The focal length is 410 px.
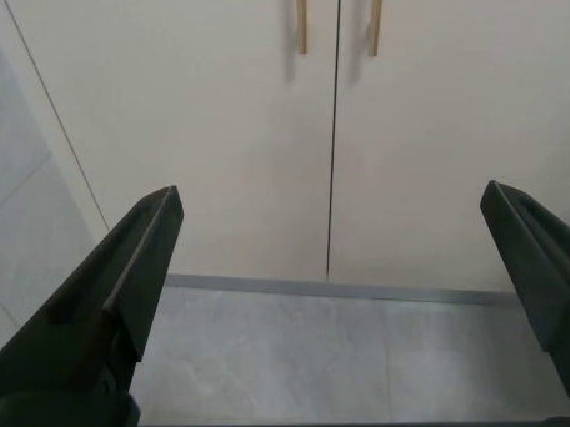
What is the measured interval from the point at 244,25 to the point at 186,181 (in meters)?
0.266

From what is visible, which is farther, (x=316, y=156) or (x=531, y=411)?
(x=531, y=411)

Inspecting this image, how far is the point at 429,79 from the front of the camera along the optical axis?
1.625 ft

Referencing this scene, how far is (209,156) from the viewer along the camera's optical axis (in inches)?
24.14

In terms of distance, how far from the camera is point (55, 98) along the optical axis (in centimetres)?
57.7

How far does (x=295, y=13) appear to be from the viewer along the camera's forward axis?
1.521ft

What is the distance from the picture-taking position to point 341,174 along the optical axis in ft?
2.002

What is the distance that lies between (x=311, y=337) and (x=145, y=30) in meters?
0.618

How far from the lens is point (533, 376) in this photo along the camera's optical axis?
730 mm

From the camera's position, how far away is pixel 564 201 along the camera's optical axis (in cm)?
58.8

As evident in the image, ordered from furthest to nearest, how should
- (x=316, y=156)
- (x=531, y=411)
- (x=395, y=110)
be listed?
(x=531, y=411) → (x=316, y=156) → (x=395, y=110)

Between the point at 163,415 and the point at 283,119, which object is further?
the point at 163,415

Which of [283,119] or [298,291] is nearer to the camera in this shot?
[283,119]

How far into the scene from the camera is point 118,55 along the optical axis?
525 millimetres

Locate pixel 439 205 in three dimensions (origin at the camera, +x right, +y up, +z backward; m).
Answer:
(0.243, 0.012, -0.625)

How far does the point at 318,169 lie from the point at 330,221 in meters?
0.109

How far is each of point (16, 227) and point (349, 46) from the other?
0.518 metres

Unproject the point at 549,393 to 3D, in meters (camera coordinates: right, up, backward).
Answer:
(0.485, -0.332, -0.705)

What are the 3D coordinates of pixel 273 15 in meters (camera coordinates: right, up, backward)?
(-0.014, 0.230, -0.469)

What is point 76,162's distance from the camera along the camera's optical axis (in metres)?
0.650

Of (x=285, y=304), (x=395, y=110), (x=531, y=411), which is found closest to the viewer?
(x=395, y=110)

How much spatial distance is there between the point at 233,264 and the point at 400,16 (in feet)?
1.671

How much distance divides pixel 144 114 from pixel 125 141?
0.063m
